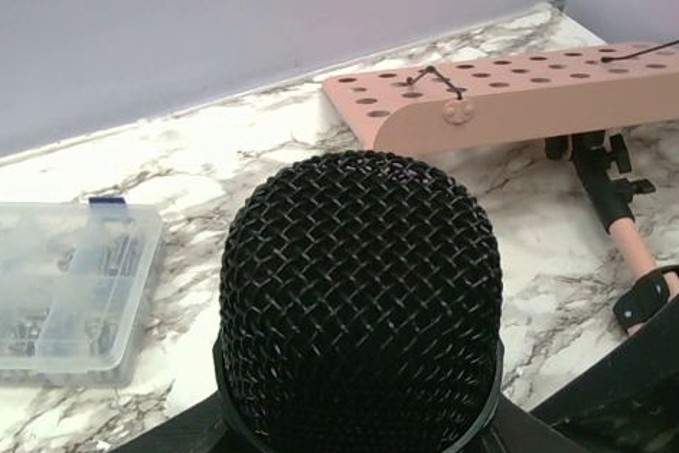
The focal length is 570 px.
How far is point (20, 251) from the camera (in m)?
0.394
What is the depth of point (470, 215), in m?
0.093
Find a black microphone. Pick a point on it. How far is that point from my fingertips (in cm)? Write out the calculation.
Where the fingertips would meet: at (364, 367), depth ≈ 14.9 cm
Black microphone: at (361, 352), depth ≈ 8.4 cm
Forward = object depth - fingertip depth = 8.4 - 14.9 = -6.5 cm
Right of the fingertips ≈ 0.3 cm
Down from the fingertips ≈ -1.0 cm
Straight-line distance = √(forward² + right² + down²) = √((-6.5)² + 0.3² + (-1.0)²) = 6.6 cm
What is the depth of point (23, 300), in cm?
36.8
